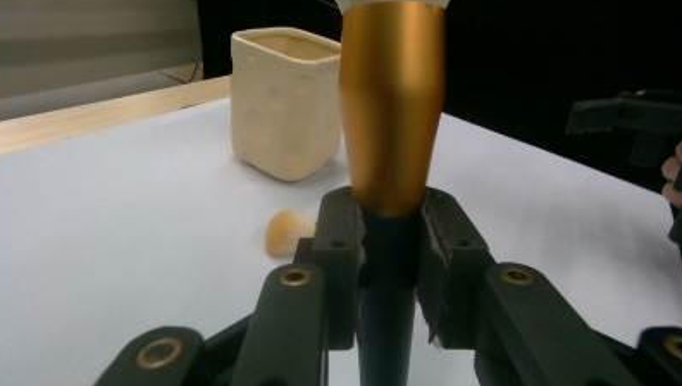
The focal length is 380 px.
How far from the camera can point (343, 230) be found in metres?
0.07

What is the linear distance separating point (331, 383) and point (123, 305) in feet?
0.40

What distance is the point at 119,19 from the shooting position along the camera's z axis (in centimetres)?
130.9

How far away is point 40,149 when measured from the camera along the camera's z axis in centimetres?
30.8

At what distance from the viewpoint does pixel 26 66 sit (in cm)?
119.6

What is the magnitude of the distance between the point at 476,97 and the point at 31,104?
1444 millimetres

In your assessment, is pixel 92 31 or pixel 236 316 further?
pixel 92 31

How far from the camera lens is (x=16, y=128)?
36.2 cm

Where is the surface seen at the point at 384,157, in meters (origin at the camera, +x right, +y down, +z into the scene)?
(0.009, -0.007, 0.078)

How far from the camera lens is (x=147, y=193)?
0.29 m

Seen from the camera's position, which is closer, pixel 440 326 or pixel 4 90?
pixel 440 326

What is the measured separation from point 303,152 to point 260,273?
0.11 metres

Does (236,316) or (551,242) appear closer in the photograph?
(236,316)

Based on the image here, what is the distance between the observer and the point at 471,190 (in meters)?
0.38

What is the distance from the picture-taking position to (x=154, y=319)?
0.666 feet

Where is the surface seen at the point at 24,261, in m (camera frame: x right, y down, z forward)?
(-0.183, 0.040, 0.220)

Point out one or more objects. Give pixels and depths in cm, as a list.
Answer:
- dark handle (386, 290): 8.7 cm
